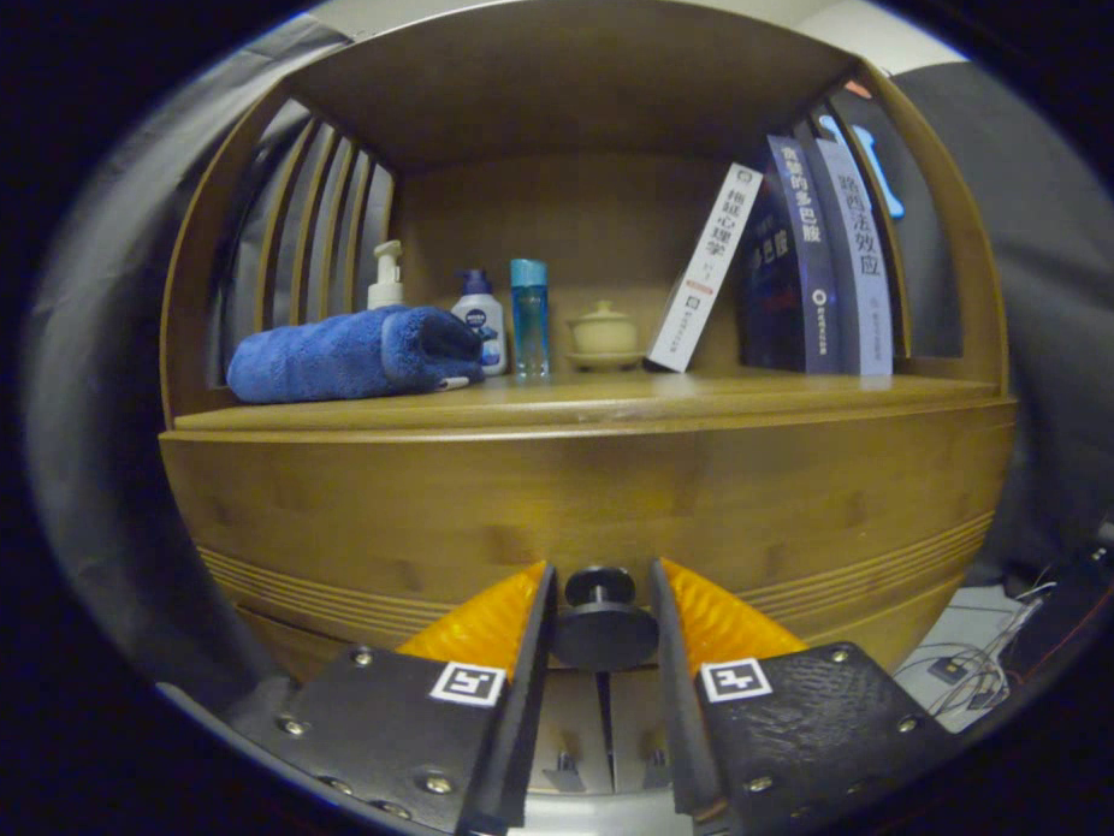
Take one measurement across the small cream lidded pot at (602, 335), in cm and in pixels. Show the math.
True size: about 6.8 cm
Edge pixels: (572, 338), (639, 335)
Size in the image = sqrt((639 - 572)^2 + (338 - 335)^2) = 67 px
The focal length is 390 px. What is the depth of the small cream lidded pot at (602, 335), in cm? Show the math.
Distance = focal length * true size / size in the image = 390 * 6.8 / 67 = 39.6 cm
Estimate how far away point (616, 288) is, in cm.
47.1
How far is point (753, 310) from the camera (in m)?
0.407
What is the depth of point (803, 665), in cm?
6.1
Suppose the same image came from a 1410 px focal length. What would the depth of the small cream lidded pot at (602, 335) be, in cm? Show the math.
Distance = focal length * true size / size in the image = 1410 * 6.8 / 67 = 143.1 cm
